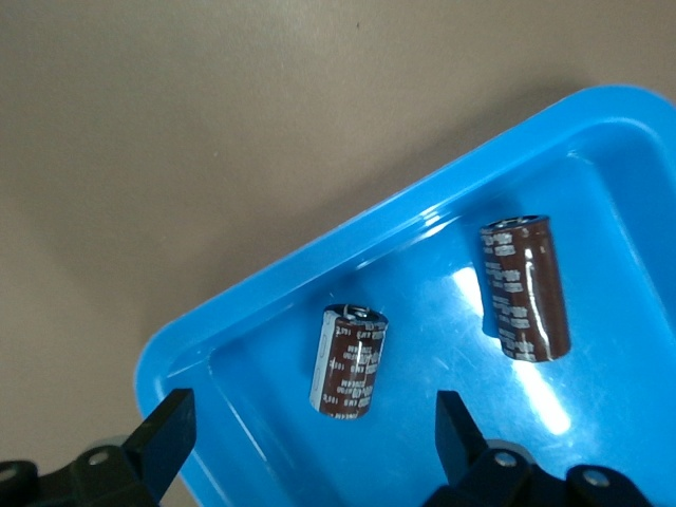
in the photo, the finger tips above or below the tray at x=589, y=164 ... below
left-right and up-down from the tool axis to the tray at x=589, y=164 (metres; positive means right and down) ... (0.125, -0.103)
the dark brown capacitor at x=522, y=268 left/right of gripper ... right
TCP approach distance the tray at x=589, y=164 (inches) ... 1.3
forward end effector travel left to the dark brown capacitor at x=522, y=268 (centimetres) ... 1.2
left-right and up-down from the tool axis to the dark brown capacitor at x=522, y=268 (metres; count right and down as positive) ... (0.086, -0.057)
